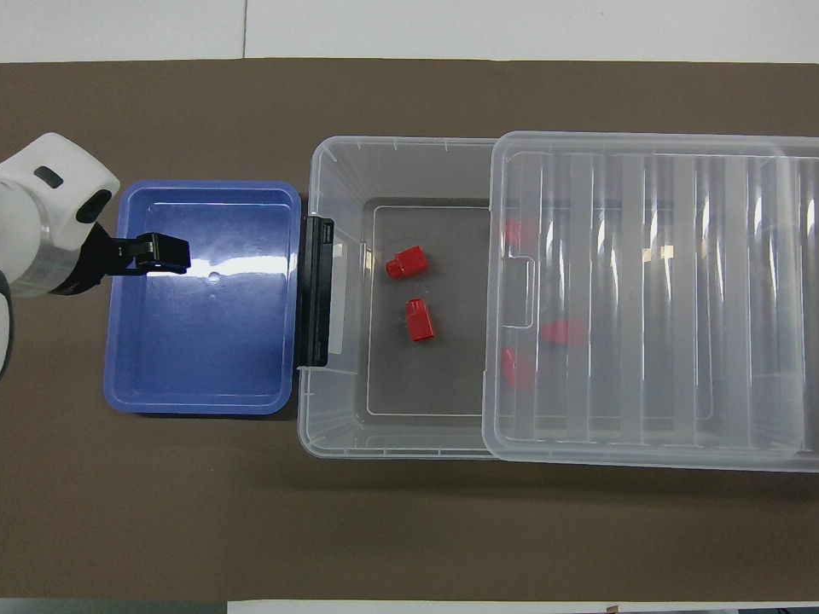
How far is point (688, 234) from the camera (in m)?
0.688
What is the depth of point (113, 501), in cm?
81.9
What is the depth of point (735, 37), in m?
0.908
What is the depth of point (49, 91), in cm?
90.7
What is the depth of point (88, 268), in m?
0.493
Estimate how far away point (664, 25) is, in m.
0.914
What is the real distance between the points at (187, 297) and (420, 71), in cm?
48.2
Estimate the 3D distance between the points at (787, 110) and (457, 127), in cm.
50.2
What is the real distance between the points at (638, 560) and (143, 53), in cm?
106.3
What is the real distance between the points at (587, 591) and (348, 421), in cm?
40.9
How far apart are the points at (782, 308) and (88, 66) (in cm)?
106.2
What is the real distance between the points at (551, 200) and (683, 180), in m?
0.202
